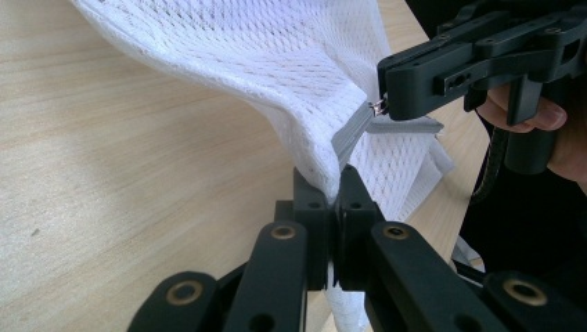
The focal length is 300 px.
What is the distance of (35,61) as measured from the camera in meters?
0.11

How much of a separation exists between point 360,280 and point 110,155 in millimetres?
101

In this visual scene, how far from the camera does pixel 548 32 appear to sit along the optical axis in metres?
0.12

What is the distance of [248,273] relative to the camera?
0.06m

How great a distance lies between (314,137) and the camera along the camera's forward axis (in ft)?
0.31

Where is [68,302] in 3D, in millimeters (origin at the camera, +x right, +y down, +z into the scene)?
(-68, 42, 91)

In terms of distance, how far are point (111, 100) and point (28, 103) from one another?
0.03 meters

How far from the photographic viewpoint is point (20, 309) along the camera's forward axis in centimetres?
8.4

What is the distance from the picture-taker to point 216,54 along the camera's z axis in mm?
160

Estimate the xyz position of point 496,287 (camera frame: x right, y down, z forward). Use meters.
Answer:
(0.037, 0.022, 0.054)

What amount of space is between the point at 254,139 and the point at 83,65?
8.1 centimetres

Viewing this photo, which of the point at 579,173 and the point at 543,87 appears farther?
the point at 579,173

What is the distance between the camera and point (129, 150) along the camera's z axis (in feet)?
0.39

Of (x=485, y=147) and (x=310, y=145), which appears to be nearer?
(x=310, y=145)

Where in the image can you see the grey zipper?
[353, 136]

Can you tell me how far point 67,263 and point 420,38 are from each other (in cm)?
51.5

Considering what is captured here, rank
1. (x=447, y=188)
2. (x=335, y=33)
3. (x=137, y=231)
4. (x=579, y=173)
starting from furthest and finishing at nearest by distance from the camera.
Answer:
(x=447, y=188), (x=335, y=33), (x=579, y=173), (x=137, y=231)

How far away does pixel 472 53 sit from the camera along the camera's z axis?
0.12 meters
